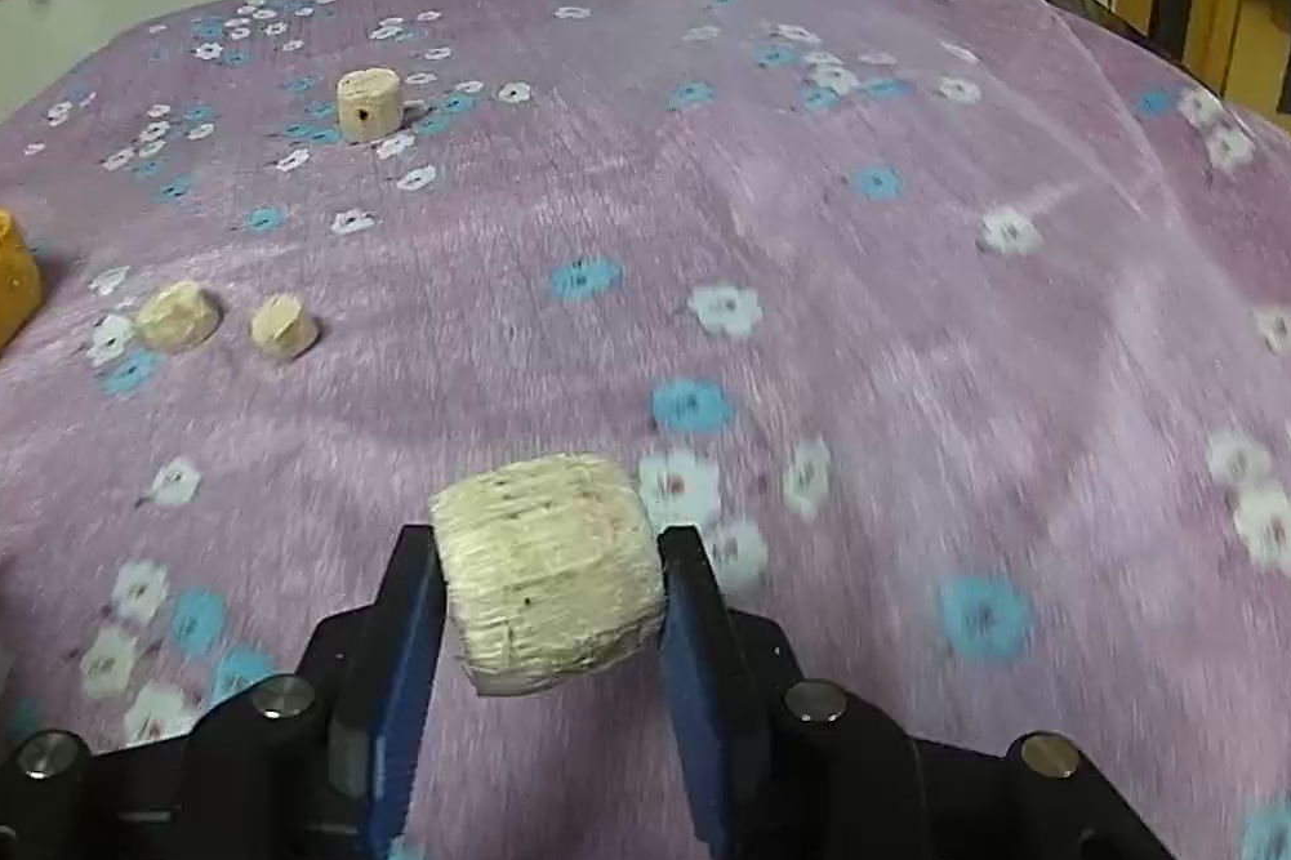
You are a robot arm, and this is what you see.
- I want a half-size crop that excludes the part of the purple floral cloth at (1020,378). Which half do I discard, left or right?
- Right
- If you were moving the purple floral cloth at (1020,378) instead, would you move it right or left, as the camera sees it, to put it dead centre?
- Left
